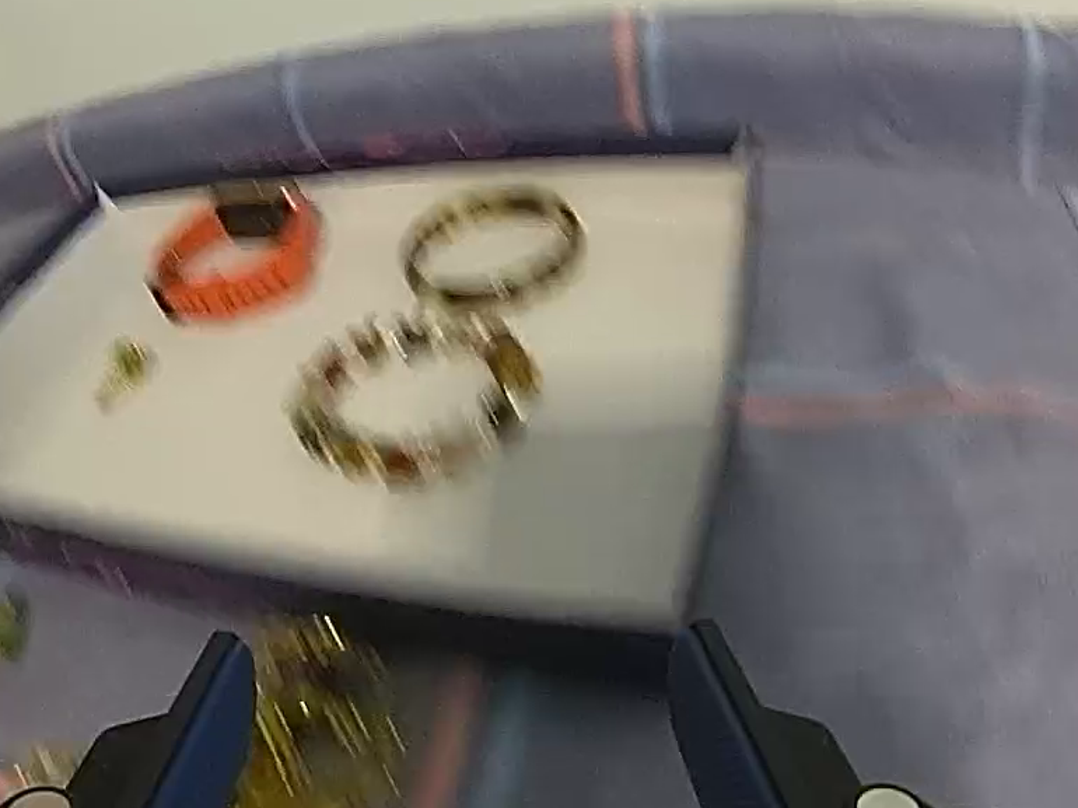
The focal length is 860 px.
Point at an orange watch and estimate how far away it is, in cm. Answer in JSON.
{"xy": [270, 219], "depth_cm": 33.1}
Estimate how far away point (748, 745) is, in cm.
8.5
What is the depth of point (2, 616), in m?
0.227
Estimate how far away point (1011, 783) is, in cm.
13.1
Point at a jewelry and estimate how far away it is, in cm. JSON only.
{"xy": [434, 332], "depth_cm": 26.9}
